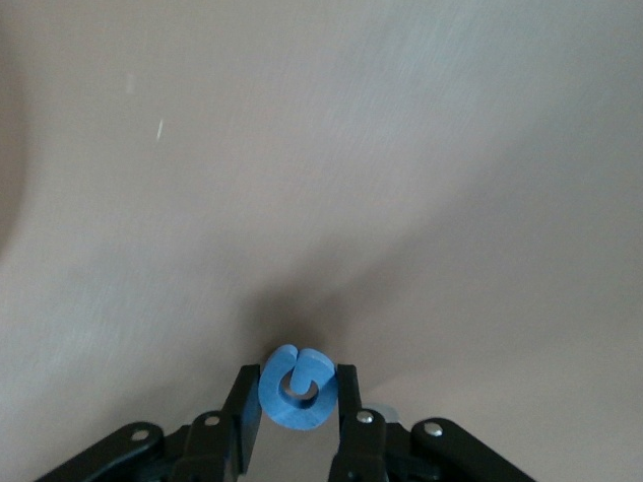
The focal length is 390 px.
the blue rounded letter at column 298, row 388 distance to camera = 14.9 centimeters
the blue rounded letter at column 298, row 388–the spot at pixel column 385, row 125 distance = 10.8 centimeters
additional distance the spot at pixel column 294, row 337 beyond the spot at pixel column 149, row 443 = 6.1 centimeters
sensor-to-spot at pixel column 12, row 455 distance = 17.0 centimeters
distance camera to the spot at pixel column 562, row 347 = 16.7 centimeters
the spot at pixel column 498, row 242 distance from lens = 16.2 centimeters
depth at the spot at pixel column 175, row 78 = 15.2 centimeters
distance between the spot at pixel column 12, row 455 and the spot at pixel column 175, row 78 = 17.5 centimeters
